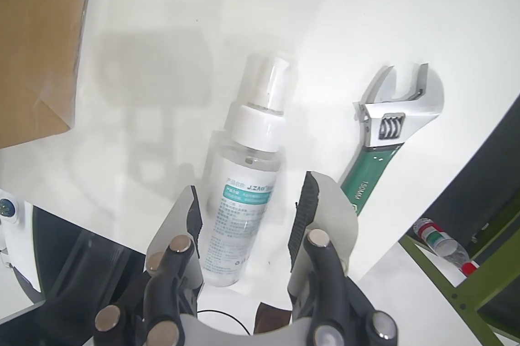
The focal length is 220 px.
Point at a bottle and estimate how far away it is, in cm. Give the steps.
Pixel: (247, 161)
Edge pixels: (208, 282), (281, 58)
Size in the image = √((281 − 208)² + (282 − 58)²) = 236 px
True size ≈ 13.8 cm
Distance from the camera = focal length × true size / size in the image = 220 × 13.8 / 236 = 12.9 cm
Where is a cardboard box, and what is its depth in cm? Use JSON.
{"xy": [24, 6], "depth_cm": 8.7}
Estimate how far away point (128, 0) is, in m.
0.12
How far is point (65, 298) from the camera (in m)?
0.56
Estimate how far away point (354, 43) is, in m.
0.12
